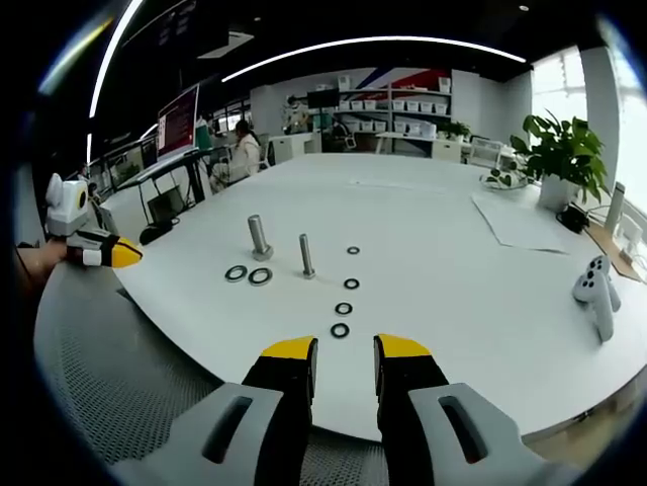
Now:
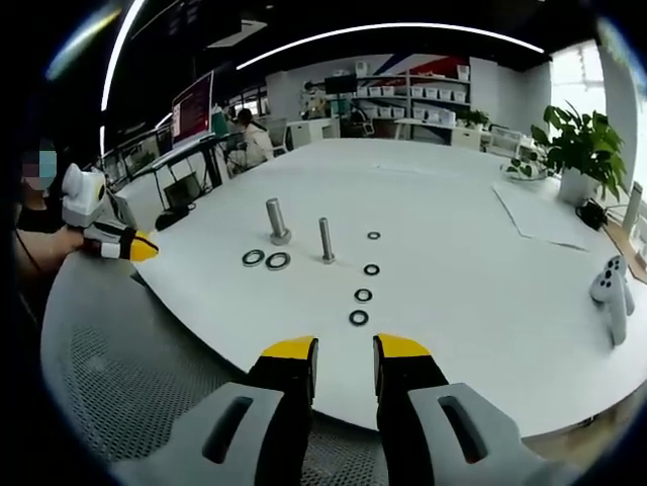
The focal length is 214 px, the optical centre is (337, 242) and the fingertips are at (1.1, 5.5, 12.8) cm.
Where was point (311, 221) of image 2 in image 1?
[292, 237]
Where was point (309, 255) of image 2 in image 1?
[290, 271]
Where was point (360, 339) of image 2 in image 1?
[342, 351]
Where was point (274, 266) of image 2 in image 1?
[256, 282]
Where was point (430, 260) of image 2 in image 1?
[409, 272]
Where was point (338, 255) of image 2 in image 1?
[318, 271]
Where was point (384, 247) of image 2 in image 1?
[364, 261]
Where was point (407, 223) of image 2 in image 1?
[387, 237]
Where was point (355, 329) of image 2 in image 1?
[336, 341]
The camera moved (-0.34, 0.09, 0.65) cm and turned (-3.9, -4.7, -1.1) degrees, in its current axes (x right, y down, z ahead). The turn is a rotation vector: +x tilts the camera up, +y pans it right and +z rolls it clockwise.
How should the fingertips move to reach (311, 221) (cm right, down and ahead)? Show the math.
Match in image 1: (292, 237)
Lens distortion: small
With the camera's turn undone = (292, 237) rotated by (3.9, 4.7, 1.1) degrees = (310, 222)
Parallax in x = 310 - 311 = -1 px, too small to triangulate
Depth by eye: about 36.8 cm
Right of the camera = (x - centre x) * depth / focal length = (311 - 337) * 36.8 / 214 = -4.5 cm
Down from the camera = (y - centre y) * depth / focal length = (221 - 242) * 36.8 / 214 = -3.6 cm
Offset = (right, down, depth) - fingertips = (-4.5, -3.6, 36.8) - (1.1, 5.5, 12.8) = (-5.6, -9.1, 24.0) cm
Between the fingers? no
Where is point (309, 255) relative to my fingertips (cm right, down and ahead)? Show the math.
Match in image 1: (290, 271)
Lens distortion: small
With the camera's turn undone = (290, 271) rotated by (3.9, 4.7, 1.1) degrees = (308, 255)
Parallax in x = 308 - 309 = -1 px, too small to triangulate
Depth by eye: about 29.1 cm
Right of the camera = (x - centre x) * depth / focal length = (309 - 337) * 29.1 / 214 = -3.8 cm
Down from the camera = (y - centre y) * depth / focal length = (255 - 242) * 29.1 / 214 = 1.8 cm
Offset = (right, down, depth) - fingertips = (-3.8, 1.8, 29.1) - (1.1, 5.5, 12.8) = (-4.9, -3.7, 16.3) cm
Between the fingers? no
